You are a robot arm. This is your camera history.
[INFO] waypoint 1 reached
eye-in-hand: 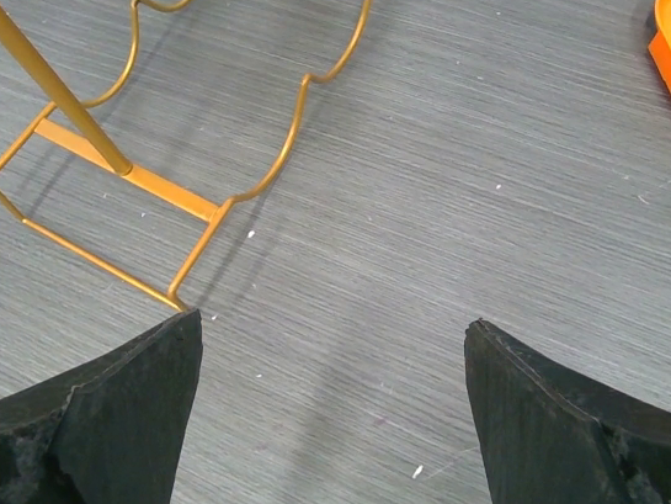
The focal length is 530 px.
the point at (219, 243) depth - 14.5 in
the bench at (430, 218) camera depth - 14.3 in
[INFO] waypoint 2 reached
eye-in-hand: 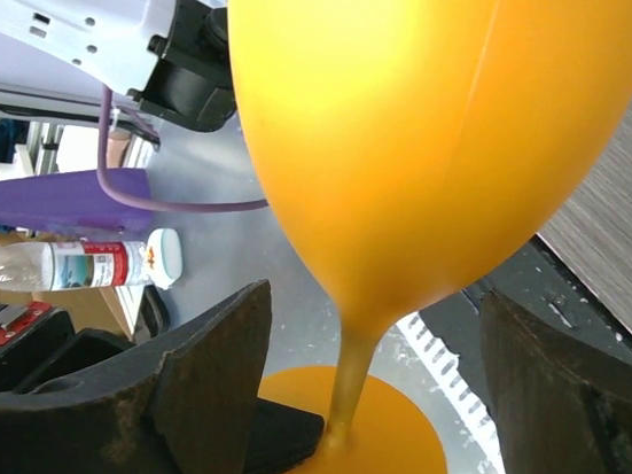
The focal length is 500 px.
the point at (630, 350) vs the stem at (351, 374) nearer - The stem at (351, 374)
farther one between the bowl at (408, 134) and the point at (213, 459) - The point at (213, 459)
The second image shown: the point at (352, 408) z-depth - 5.7 in
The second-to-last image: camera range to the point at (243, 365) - 13.3 in
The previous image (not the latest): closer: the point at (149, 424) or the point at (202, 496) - The point at (149, 424)
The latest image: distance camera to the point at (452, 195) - 3.3 in
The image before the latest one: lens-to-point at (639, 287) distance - 13.3 in
